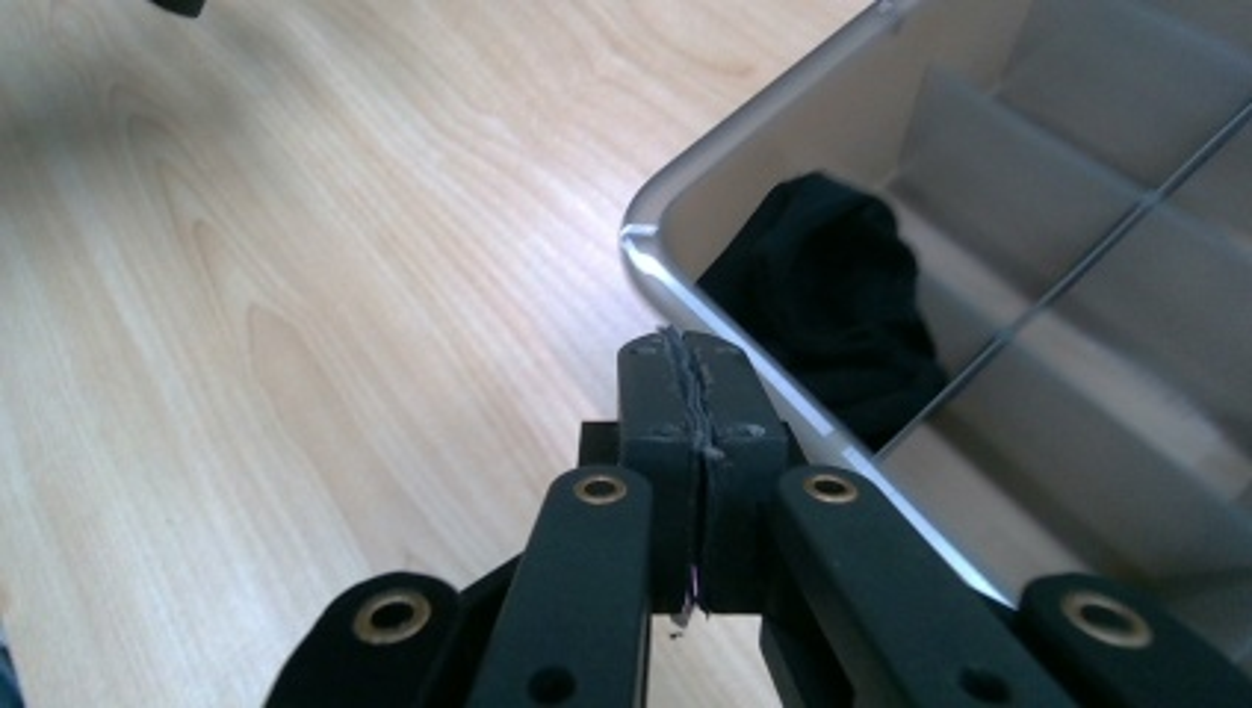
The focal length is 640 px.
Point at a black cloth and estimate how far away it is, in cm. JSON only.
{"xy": [810, 278], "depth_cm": 16.9}
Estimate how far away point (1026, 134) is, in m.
0.188
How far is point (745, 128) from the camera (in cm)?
16.2
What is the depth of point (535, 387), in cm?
23.0
